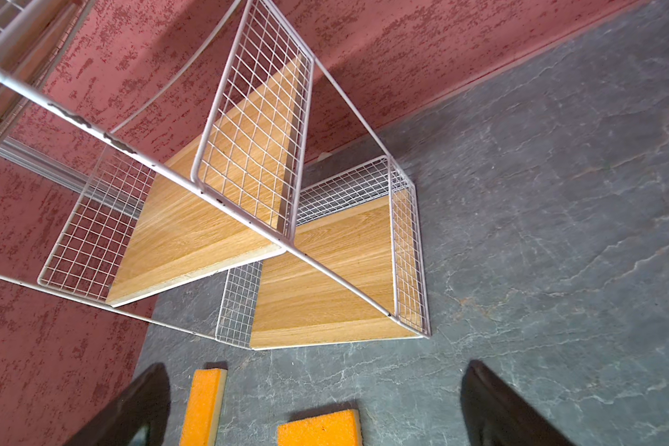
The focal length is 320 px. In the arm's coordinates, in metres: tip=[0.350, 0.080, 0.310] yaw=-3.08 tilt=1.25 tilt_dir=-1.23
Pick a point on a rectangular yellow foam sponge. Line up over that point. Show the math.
Rectangular yellow foam sponge: pixel (320, 443)
Spot straight below the gripper: (526, 442)
Gap right in the picture: about -0.209 m
Gap up in the picture: about 0.008 m
Picture right, in the arm's axes = (cos(yaw), sin(yaw)) = (cos(-3.08), sin(-3.08)) = (-0.998, -0.062)
Picture up, in the arm's axes = (-sin(yaw), cos(yaw)) = (0.062, -0.998)
Move = gap right * picture right + gap up * picture up = -0.209 * (-0.998, -0.062) + 0.008 * (0.062, -0.998) = (0.209, 0.005) m
Goal = tip + move = (0.350, 0.080) + (0.209, 0.005) = (0.559, 0.085) m
Distance to move = sqrt(0.209^2 + 0.005^2) = 0.209 m
Lined up to begin with (within 0.02 m)? 0.209 >= 0.02, so no
